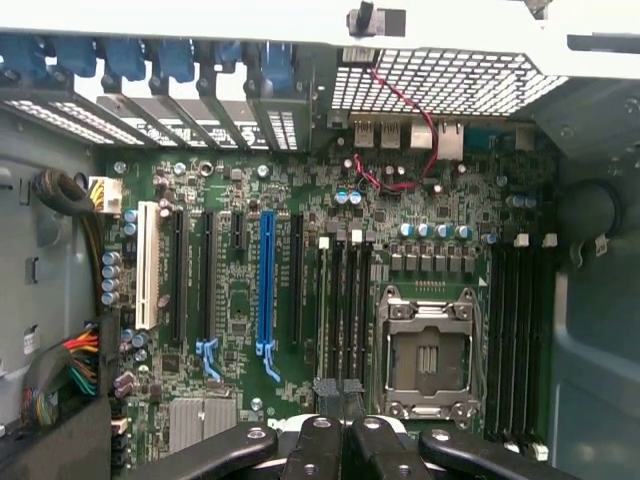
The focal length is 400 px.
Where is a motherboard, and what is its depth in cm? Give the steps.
Position in the image: (272, 284)
Edge pixels: (113, 309), (535, 281)
Apparent size = √((535 - 113)² + (309 - 281)²) = 423 px
Physical size ≈ 30.2 cm
Distance from the camera = focal length · physical size / apparent size = 400 · 30.2 / 423 = 28.6 cm
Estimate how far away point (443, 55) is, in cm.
16.7
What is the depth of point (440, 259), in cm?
27.7
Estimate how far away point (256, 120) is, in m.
0.201
